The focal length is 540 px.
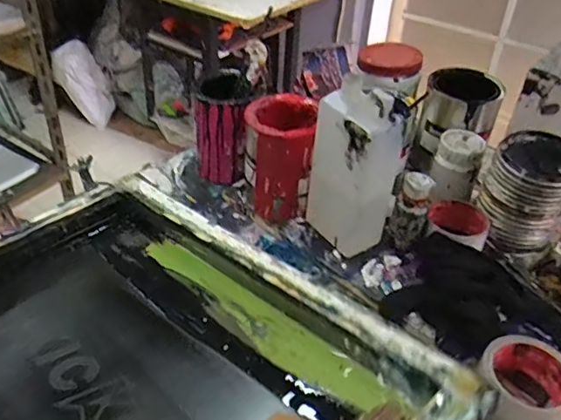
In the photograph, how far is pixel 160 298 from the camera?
614 mm

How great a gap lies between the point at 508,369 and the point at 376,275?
0.606 ft

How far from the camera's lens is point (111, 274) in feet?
2.174

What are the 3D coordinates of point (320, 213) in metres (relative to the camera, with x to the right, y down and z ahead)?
(0.054, 0.004, 0.725)

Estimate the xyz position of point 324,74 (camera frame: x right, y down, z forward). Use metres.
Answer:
(0.065, -0.203, 0.804)

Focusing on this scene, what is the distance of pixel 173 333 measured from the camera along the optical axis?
56.6 centimetres

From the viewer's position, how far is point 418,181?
66.8 centimetres

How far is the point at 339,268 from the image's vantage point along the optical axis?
2.300 ft

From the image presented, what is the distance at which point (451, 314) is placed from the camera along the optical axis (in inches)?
26.03

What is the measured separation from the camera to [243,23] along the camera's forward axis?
1.591 m

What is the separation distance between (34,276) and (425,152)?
0.597 metres

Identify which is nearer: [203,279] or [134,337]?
[134,337]

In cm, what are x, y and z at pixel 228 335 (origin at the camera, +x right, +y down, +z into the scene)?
(-5.4, 13.0, 55.3)

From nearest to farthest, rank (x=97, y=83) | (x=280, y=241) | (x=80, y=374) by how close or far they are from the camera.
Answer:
(x=80, y=374), (x=280, y=241), (x=97, y=83)

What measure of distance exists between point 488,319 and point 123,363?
0.427 meters

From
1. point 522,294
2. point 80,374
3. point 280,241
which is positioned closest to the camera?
point 80,374

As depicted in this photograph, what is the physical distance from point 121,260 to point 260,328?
230mm

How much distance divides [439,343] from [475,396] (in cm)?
18.5

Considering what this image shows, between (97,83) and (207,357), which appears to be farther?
(97,83)

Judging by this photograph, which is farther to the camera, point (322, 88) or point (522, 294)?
point (322, 88)

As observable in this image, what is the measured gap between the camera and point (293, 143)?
68.9cm

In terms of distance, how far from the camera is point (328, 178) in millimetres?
678

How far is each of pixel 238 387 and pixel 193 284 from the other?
0.166 metres
